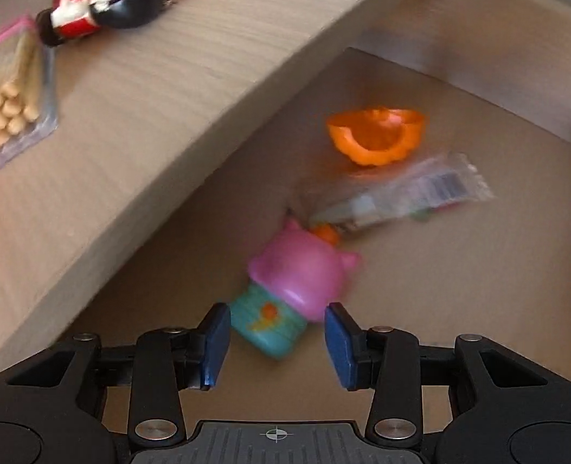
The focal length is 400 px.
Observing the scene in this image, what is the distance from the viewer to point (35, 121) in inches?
4.65

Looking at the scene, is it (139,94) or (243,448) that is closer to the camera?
(243,448)

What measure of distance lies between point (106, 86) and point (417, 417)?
0.426 ft

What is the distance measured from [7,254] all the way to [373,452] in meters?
0.101

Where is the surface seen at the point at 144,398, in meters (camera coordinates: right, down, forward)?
(-0.027, 0.032, 0.070)

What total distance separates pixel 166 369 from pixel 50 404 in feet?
0.086

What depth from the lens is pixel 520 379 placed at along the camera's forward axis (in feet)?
0.244

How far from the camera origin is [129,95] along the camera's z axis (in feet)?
0.376

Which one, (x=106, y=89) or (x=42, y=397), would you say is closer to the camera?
(x=42, y=397)

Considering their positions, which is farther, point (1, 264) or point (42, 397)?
point (1, 264)

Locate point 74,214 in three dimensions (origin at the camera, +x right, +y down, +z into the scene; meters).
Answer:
(-0.054, -0.004, 0.094)

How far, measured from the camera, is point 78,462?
5.1cm

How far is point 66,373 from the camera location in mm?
74

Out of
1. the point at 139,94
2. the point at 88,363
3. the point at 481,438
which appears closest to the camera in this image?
the point at 481,438

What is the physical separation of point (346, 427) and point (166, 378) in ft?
0.122

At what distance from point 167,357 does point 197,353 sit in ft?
0.041

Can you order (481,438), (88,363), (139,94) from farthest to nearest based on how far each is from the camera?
(139,94), (88,363), (481,438)

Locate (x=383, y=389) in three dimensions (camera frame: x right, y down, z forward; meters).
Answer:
(0.019, 0.031, 0.075)

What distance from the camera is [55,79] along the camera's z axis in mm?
133

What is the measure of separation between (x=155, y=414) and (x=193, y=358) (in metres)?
0.028

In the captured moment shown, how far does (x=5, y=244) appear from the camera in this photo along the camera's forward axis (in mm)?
94

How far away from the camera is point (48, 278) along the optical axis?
0.279ft

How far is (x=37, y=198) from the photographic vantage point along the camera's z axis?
0.329ft
